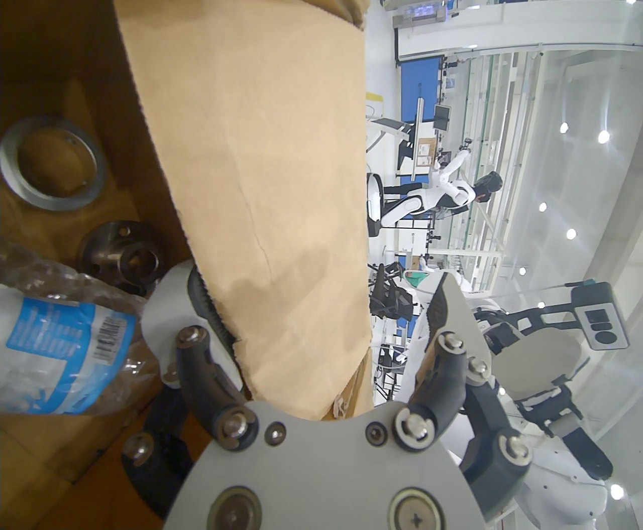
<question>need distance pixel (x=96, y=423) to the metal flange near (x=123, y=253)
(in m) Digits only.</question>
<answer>0.117</answer>
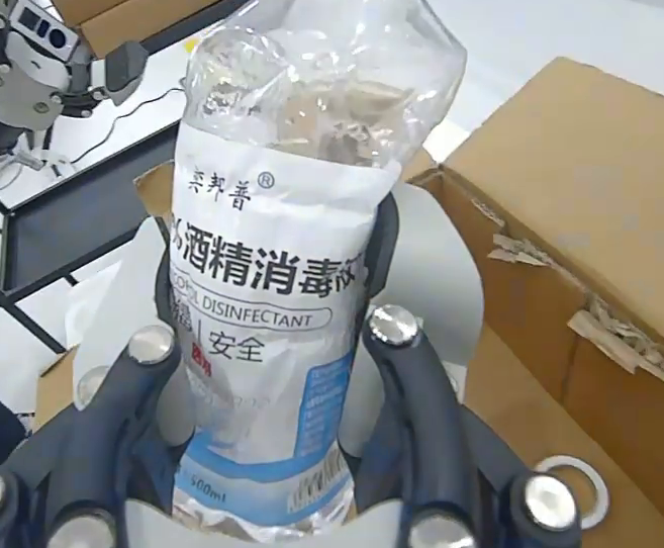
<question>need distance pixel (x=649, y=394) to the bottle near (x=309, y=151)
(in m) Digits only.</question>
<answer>0.297</answer>
